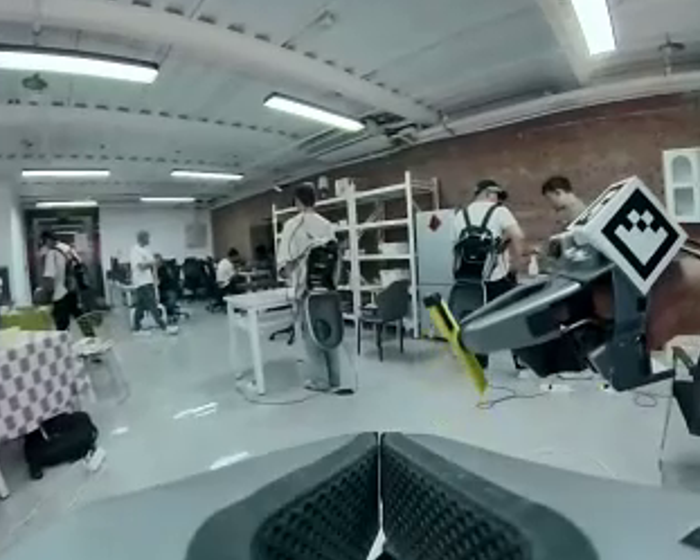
* **less depth (the surface at <266, 410> vs the surface at <264, 374>):** surface at <266, 410>
* **the surface at <622, 129> distance from viewpoint (m):** 3.0
* **the surface at <334, 68>/the surface at <187, 190> farther from lens:** surface at <187, 190>
* **camera-to-surface at <185, 217> distance (m):** 6.5
* **the surface at <489, 79> camera range (m):** 3.4
* **true distance the surface at <266, 410> to the surface at <622, 129> (m):** 4.7
* **line length the surface at <264, 374> to the surface at <187, 190> (m):** 4.4
